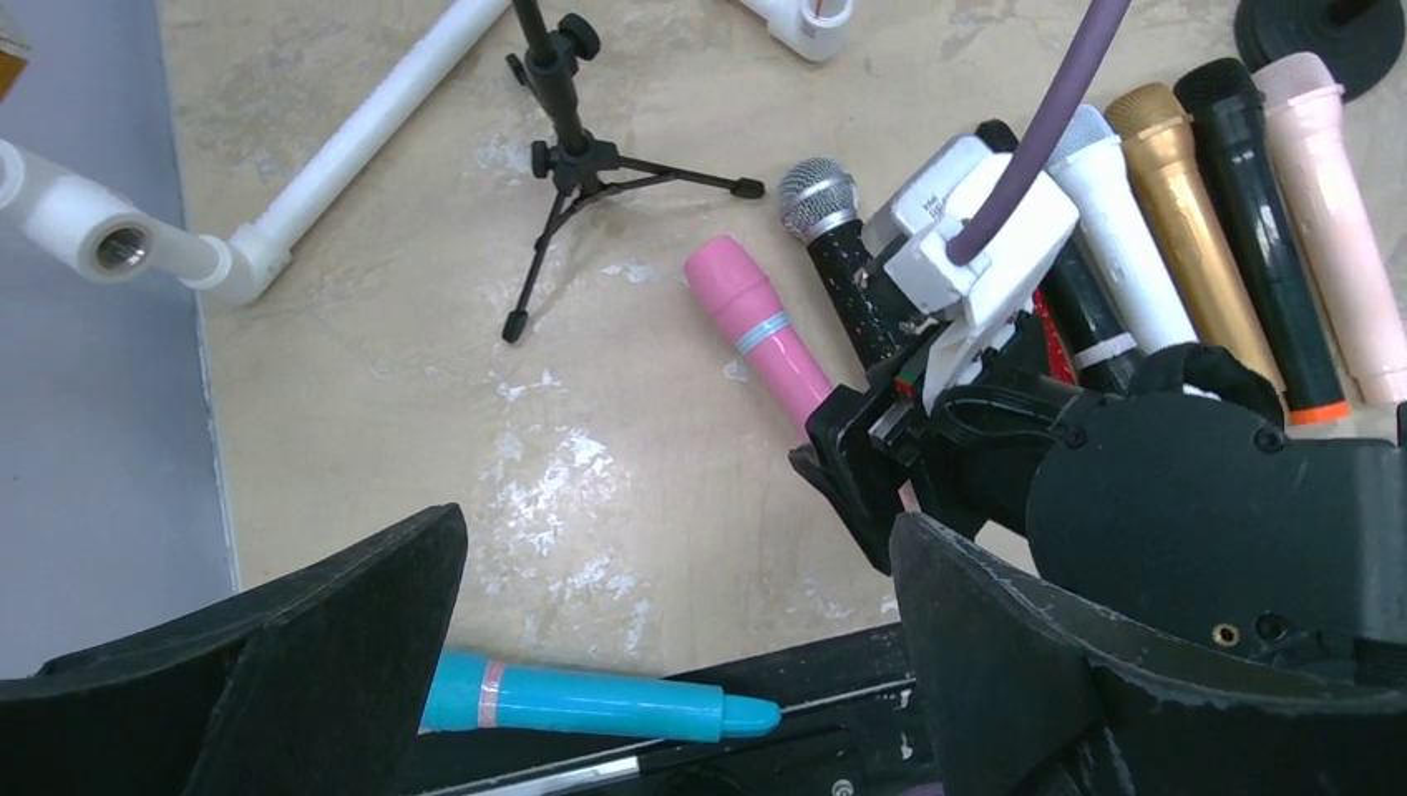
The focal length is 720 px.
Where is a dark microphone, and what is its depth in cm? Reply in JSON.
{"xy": [1218, 95], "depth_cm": 45.4}
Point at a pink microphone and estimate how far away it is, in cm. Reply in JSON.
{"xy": [735, 291], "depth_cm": 43.6}
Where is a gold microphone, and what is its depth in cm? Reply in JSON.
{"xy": [1145, 115], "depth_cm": 45.3}
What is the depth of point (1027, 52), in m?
0.50
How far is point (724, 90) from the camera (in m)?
0.49
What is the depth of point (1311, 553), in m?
0.13
